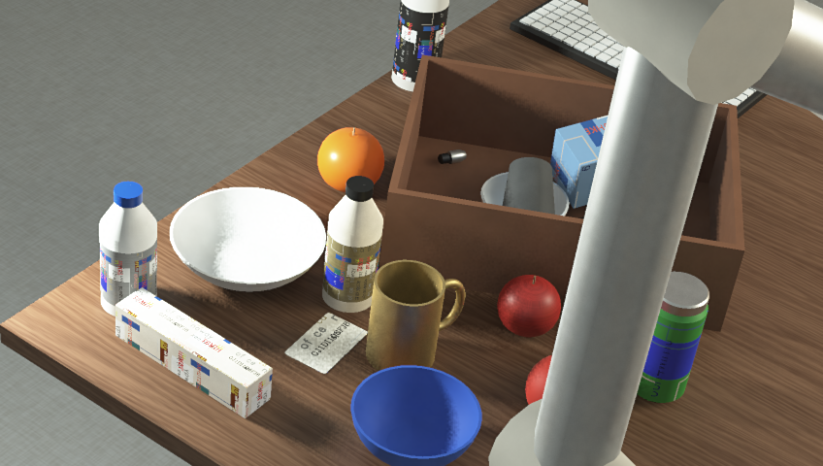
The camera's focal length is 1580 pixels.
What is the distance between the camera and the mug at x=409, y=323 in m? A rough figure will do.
1.7 m
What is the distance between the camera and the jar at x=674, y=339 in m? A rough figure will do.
1.6 m
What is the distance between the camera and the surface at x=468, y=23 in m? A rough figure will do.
2.3 m
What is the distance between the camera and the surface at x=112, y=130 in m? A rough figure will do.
3.3 m
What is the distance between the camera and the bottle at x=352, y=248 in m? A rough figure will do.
1.7 m
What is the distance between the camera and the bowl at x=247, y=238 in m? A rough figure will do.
1.9 m
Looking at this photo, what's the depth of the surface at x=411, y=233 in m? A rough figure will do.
1.8 m
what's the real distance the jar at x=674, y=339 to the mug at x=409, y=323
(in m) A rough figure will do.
0.3 m
